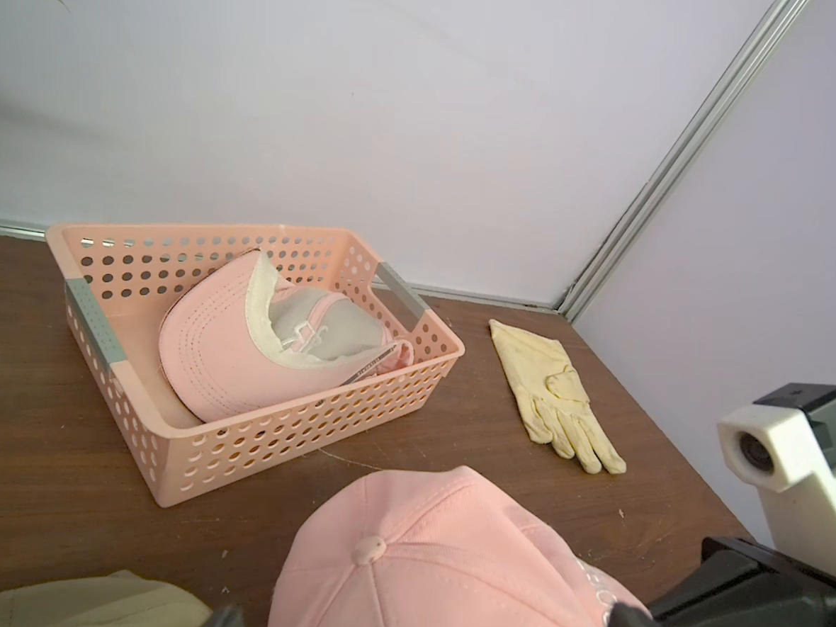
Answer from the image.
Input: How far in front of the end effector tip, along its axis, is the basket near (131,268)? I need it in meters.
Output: 0.331 m.
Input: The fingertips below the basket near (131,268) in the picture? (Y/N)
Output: Y.
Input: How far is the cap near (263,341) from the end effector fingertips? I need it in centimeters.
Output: Roughly 37.1 cm.
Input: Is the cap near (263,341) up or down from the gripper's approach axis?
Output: Down.
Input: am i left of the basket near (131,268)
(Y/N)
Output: N
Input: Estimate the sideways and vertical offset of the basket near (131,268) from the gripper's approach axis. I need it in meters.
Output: Left by 0.245 m, down by 0.039 m.
